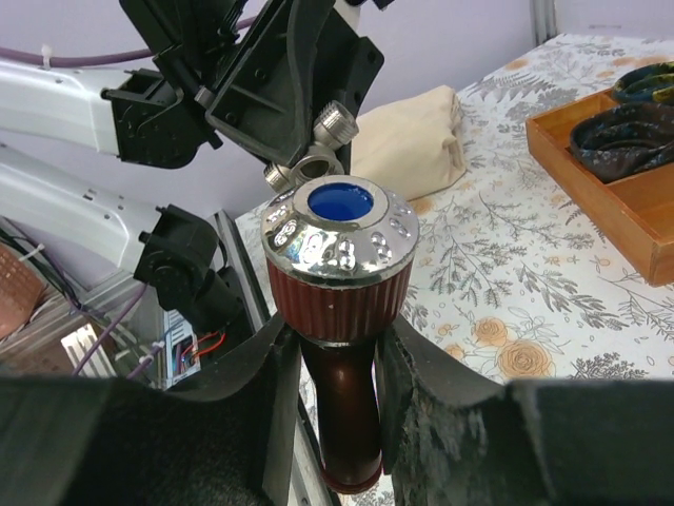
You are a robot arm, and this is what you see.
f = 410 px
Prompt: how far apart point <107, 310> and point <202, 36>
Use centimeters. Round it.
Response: approx. 59 cm

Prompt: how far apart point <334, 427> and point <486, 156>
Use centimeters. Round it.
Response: approx. 53 cm

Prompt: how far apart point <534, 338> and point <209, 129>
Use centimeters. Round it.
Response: approx. 32 cm

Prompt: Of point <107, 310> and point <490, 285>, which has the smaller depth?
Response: point <490, 285>

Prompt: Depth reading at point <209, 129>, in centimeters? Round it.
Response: approx. 32 cm

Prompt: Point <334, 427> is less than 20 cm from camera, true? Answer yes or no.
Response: yes

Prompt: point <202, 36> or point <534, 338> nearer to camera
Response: point <202, 36>

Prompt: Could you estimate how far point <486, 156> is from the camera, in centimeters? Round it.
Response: approx. 57 cm

